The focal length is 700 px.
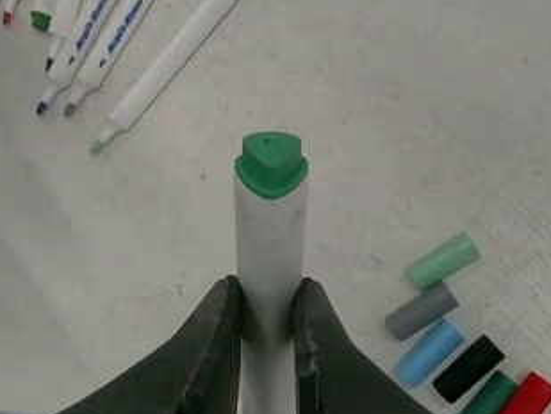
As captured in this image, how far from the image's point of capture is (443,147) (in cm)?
31.0

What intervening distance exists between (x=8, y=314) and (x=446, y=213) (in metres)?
0.231

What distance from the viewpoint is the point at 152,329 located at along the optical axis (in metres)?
0.340

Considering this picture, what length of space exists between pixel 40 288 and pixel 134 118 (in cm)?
10.1

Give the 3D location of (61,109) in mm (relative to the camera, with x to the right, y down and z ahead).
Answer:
(-115, -52, 380)

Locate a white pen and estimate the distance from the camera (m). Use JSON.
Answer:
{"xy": [264, 256], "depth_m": 0.135}

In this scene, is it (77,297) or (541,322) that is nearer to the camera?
(541,322)

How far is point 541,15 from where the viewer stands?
30.6 centimetres

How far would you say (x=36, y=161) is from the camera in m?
0.380

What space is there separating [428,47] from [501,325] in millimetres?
129

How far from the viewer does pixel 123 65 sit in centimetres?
37.3

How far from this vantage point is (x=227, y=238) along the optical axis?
0.336 metres

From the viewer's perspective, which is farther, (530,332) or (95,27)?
(95,27)

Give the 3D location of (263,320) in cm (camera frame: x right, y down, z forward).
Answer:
(-0.3, 2.4, 14.5)

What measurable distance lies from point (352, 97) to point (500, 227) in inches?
3.58

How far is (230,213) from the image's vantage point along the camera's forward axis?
1.108ft

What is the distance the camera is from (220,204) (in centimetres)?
34.0

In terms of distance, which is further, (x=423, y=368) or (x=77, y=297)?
(x=77, y=297)
